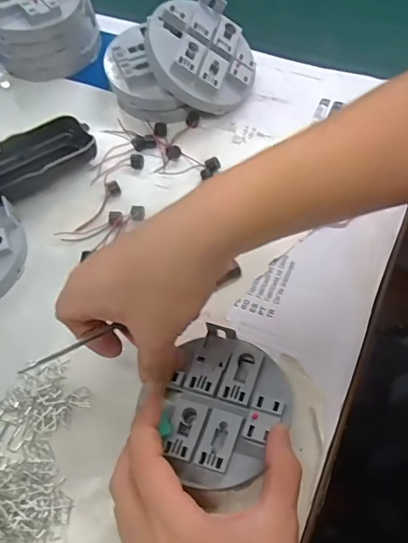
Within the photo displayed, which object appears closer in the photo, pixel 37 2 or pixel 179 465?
pixel 179 465

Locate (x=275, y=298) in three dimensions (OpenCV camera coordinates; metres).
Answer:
(0.059, 0.023, 0.377)

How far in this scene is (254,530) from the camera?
24.8cm

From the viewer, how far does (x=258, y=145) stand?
0.456 m

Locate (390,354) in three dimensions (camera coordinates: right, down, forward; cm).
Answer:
(20.4, 9.2, 49.7)

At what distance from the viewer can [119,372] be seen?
0.362m

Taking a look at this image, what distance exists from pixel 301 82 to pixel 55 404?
0.370 m

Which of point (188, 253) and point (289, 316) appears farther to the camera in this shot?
point (289, 316)

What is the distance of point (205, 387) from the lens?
0.326 m

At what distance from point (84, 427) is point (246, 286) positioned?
157mm

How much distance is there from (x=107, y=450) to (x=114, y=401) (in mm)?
34

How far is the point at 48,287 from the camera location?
409mm

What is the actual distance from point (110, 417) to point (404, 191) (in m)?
0.250

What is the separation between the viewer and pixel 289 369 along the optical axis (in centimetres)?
34.2

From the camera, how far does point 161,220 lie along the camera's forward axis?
0.263 metres

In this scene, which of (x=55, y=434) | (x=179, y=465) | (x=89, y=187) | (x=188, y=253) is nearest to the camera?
(x=188, y=253)

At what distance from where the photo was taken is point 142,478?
0.265 metres

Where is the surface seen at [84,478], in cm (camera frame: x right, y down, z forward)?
(-7.7, 14.1, 33.1)

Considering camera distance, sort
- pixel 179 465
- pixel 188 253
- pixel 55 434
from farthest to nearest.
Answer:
pixel 55 434
pixel 179 465
pixel 188 253

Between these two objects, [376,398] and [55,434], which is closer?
[55,434]

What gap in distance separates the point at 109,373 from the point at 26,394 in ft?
0.198

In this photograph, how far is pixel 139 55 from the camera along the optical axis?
473 millimetres

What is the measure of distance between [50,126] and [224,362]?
0.276 metres
